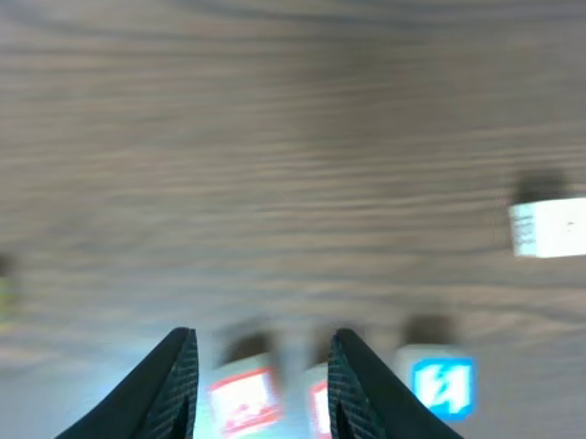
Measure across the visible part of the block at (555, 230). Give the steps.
Actual size ~ 3.1 cm
Edge pixels: (553, 199), (558, 256)
Size in the image = sqrt((558 - 553)**2 + (256 - 199)**2) = 57 px
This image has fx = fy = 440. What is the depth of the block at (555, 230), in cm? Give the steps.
Distance = focal length * actual size / size in the image = 440 * 3.1 / 57 = 23.9 cm
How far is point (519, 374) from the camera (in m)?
0.263
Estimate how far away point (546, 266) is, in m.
0.268
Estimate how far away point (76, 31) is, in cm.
29.4
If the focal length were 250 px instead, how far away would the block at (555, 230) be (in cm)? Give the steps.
Distance = focal length * actual size / size in the image = 250 * 3.1 / 57 = 13.6 cm
